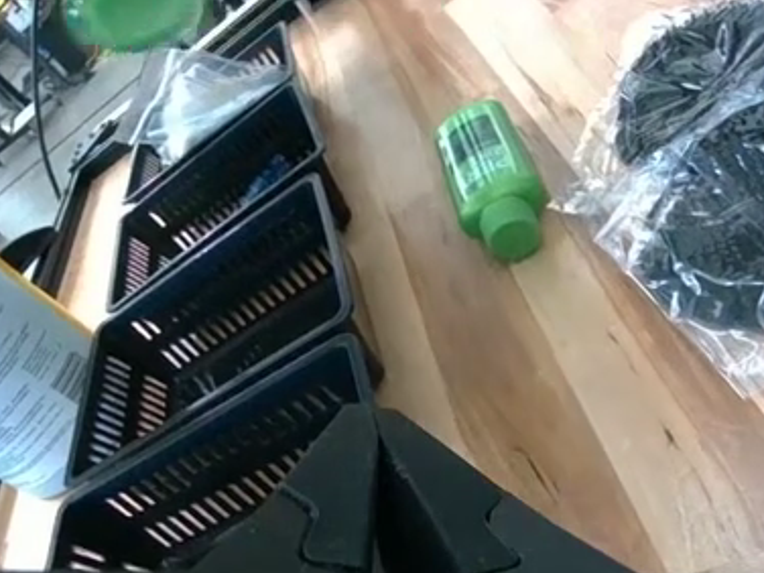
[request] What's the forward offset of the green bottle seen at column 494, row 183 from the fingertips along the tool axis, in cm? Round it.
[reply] 19
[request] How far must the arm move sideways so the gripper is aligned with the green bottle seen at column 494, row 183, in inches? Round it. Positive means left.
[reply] -3
